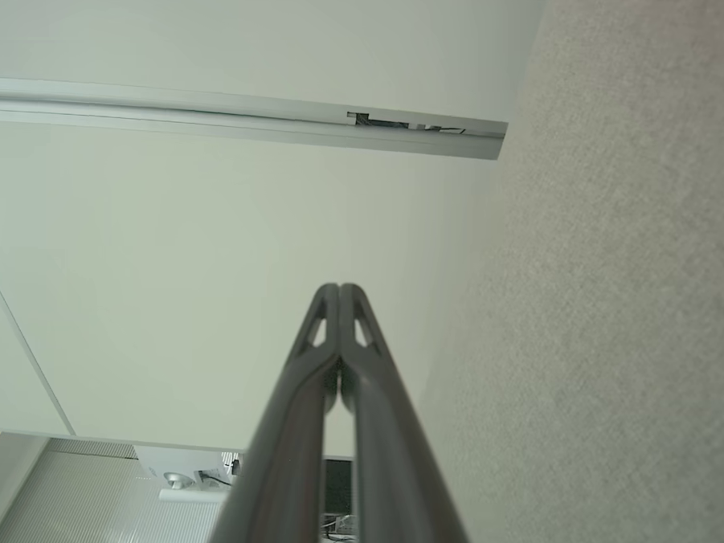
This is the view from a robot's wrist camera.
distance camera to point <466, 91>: 608 mm
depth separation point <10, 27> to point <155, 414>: 564 mm
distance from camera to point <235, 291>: 835 mm
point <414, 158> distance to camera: 669 mm
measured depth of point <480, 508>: 321 mm
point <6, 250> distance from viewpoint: 762 mm
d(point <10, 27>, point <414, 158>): 647 mm
